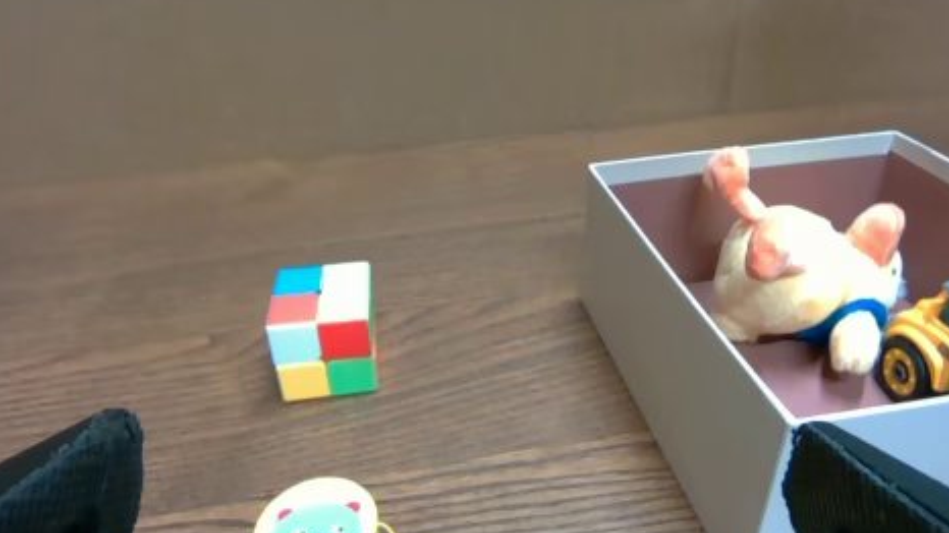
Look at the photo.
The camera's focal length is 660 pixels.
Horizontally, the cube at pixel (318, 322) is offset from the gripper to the left.
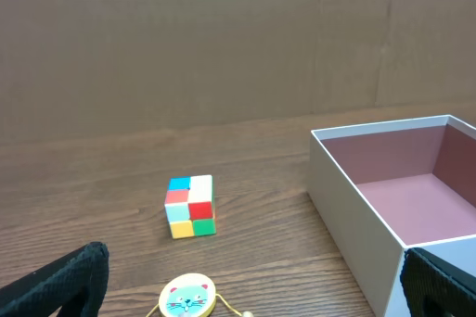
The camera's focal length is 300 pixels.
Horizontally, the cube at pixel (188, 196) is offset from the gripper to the left.
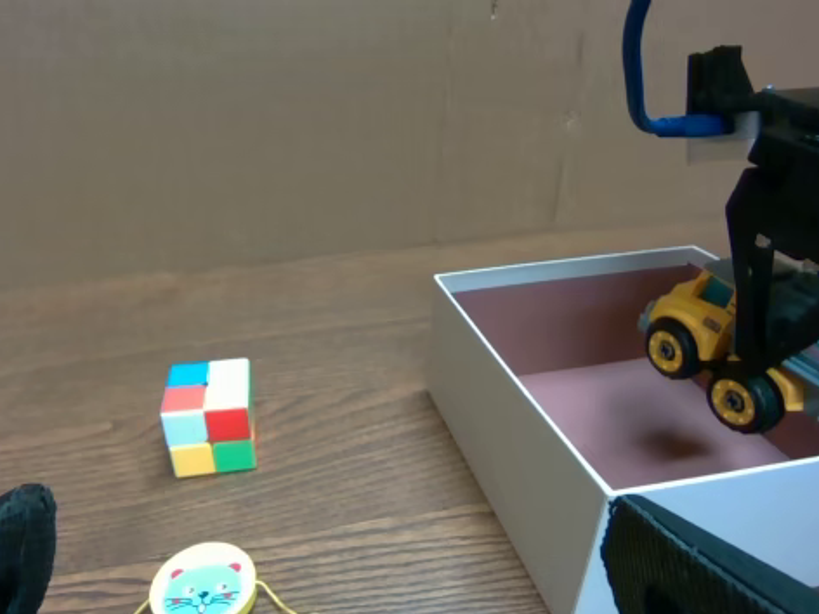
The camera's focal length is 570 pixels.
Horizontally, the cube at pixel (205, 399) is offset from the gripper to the left.
